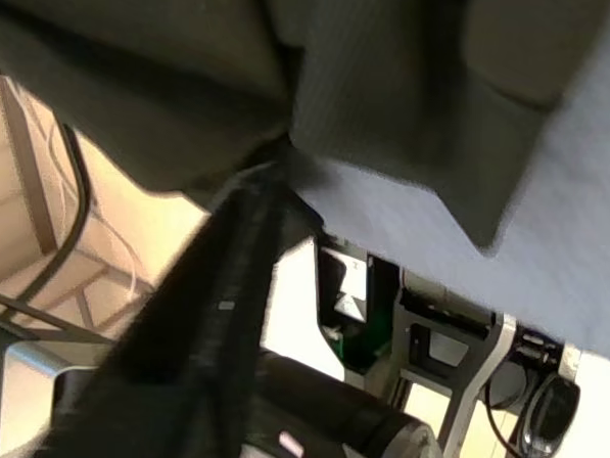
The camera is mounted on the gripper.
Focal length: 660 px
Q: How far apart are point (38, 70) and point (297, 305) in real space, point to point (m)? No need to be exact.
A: 0.59 metres
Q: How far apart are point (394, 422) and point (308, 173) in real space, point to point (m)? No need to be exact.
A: 0.32 metres
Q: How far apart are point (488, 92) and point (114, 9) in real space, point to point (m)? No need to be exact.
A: 0.15 metres
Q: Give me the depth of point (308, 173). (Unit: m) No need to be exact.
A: 0.28 metres
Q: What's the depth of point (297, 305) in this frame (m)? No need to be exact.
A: 0.82 metres
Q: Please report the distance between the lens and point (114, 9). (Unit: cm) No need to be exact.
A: 25 centimetres
